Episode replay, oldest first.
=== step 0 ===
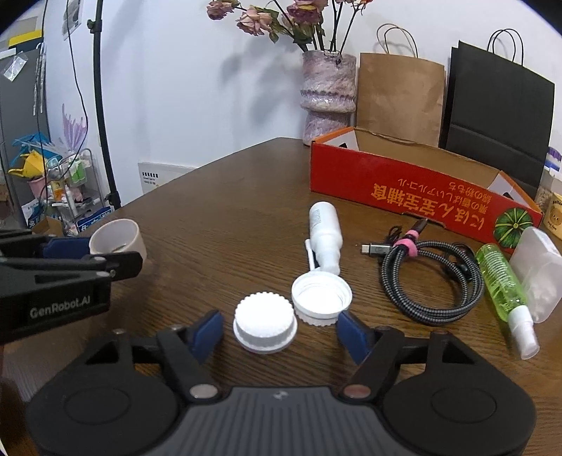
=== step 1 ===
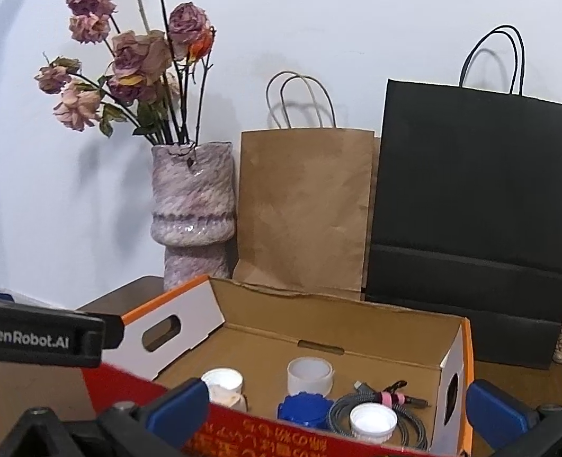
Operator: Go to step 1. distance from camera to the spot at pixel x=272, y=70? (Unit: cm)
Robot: 59.3 centimetres
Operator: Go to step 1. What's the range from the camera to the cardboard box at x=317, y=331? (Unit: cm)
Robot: 46.0 centimetres
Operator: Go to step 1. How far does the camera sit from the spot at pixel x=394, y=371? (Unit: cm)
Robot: 40.5 centimetres
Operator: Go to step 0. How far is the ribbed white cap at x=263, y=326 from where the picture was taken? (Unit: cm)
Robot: 15.0 centimetres
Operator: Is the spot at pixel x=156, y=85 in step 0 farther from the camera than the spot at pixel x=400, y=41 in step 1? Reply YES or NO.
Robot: YES
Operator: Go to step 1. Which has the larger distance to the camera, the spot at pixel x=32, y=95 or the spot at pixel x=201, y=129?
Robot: the spot at pixel x=32, y=95
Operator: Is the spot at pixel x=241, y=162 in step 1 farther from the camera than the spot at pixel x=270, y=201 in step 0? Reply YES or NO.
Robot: YES
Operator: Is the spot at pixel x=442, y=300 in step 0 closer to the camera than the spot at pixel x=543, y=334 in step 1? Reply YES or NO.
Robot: YES
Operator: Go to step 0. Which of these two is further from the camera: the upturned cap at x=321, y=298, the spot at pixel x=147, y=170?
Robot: the spot at pixel x=147, y=170
